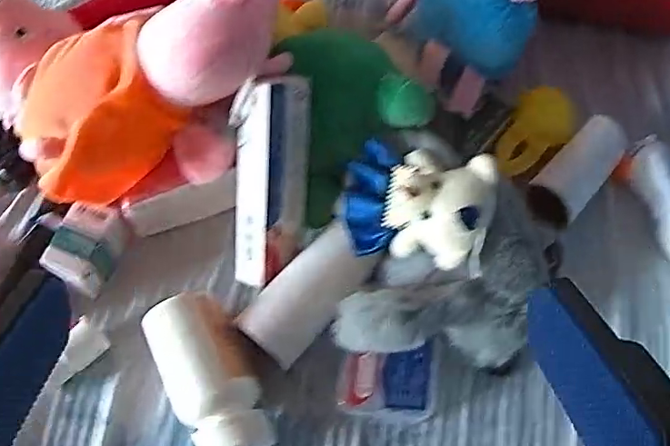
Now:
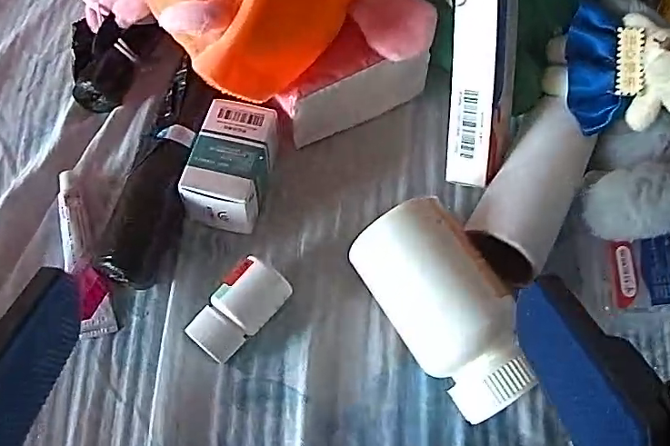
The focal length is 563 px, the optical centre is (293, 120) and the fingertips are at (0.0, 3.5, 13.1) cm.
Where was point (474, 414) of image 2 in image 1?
out of view
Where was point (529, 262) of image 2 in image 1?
[274, 357]
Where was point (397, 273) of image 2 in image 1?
[167, 347]
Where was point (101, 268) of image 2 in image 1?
out of view
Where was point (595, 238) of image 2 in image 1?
[348, 344]
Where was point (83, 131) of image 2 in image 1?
out of view
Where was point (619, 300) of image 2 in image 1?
[351, 398]
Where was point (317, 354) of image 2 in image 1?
[121, 393]
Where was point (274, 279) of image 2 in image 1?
[94, 336]
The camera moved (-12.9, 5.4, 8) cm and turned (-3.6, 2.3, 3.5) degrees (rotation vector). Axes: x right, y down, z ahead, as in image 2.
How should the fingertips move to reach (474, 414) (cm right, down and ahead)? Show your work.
Same point in image 1: out of view, so can't triangulate
Estimated depth ≈ 21.6 cm
Right of the camera ≈ 8.0 cm
Down from the camera ≈ 13.1 cm
From the fingertips = (right, down, depth) - fingertips = (8.0, 13.1, 21.6) - (0.0, 3.5, 13.1) = (8.0, 9.6, 8.5) cm
Between the fingers? no
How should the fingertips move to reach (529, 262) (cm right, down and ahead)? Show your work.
Same point in image 1: (274, 357)
Lens distortion: too large to triangulate
Estimated depth ≈ 25.4 cm
Right of the camera ≈ 11.6 cm
Down from the camera ≈ 7.0 cm
From the fingertips = (right, down, depth) - fingertips = (11.6, 7.0, 25.4) - (0.0, 3.5, 13.1) = (11.6, 3.5, 12.3) cm
Between the fingers? no
